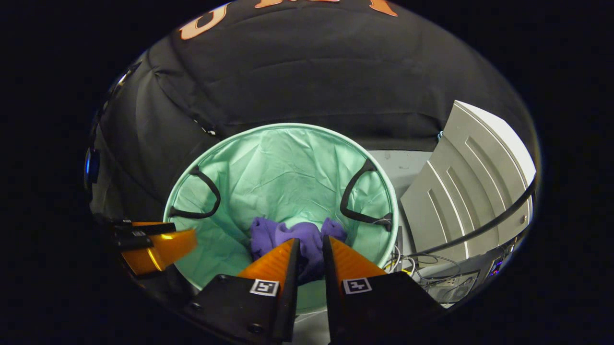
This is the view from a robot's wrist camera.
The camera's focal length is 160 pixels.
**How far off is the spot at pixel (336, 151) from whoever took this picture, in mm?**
326

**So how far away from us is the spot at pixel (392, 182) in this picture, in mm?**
735

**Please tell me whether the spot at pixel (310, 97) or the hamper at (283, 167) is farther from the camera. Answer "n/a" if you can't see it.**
spot at pixel (310, 97)

